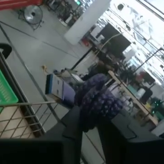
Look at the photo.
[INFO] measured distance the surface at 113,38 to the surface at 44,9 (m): 2.74
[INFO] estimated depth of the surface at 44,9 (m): 4.56
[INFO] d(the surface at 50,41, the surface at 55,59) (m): 0.74
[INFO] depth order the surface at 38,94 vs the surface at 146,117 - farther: surface at 146,117
